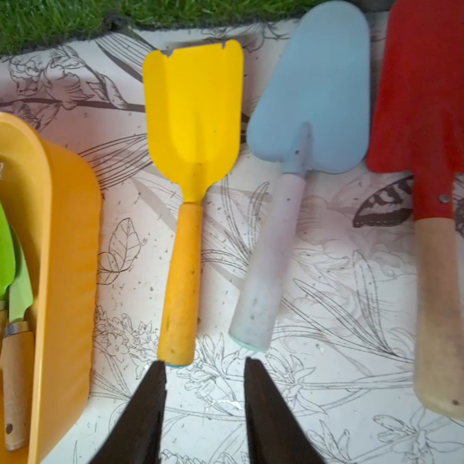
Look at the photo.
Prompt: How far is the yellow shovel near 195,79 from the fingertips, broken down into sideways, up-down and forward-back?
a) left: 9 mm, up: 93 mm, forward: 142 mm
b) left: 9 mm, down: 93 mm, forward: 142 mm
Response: a

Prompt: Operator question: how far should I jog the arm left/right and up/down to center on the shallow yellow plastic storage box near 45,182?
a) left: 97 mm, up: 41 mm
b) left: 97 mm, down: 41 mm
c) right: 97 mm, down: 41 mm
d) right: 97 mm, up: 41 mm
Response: a

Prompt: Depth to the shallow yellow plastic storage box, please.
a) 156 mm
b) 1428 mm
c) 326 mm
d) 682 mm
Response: a

